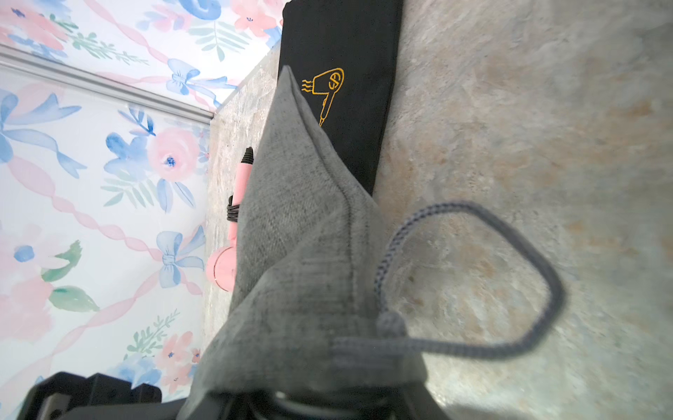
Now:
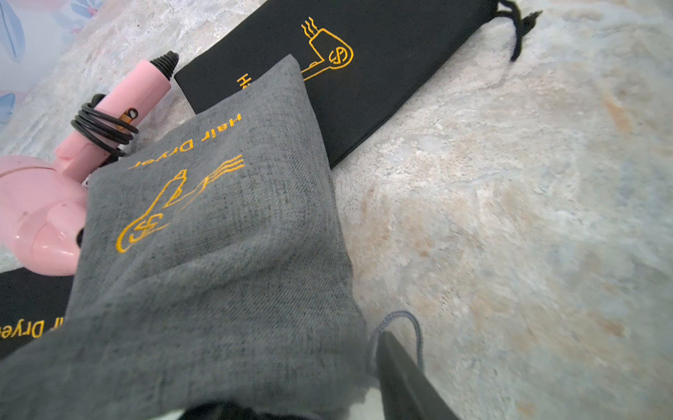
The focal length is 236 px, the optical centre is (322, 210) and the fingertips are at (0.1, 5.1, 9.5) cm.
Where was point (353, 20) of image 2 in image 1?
[326, 54]
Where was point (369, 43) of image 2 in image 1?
[345, 57]
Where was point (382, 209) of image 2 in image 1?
[401, 150]
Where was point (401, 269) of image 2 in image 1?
[431, 183]
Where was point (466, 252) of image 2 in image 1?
[474, 138]
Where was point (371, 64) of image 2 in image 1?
[354, 66]
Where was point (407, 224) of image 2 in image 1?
[422, 149]
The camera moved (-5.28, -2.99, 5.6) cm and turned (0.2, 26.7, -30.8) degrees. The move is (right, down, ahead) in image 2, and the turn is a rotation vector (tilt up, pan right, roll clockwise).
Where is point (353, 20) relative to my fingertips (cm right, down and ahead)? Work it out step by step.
Match in image 1: (326, 54)
Lens distortion: small, but non-square pixels can throw off triangulation
Depth: about 20.5 cm
Right of the camera: about 2.7 cm
Down from the camera: about -15.4 cm
Offset = (right, down, depth) - fingertips = (2.7, -15.4, 20.5) - (0.1, 5.1, 9.5) = (2.6, -20.5, 11.0) cm
Is that point where the fingertips would close? no
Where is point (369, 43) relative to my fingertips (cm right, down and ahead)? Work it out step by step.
Match in image 1: (345, 57)
Lens distortion: small, but non-square pixels can throw off triangulation
Depth: about 19.4 cm
Right of the camera: about 3.9 cm
Down from the camera: about -12.8 cm
Offset = (right, down, depth) - fingertips = (3.9, -12.8, 19.4) - (0.1, 5.1, 9.5) = (3.8, -17.9, 9.9) cm
Is that point where the fingertips would close? no
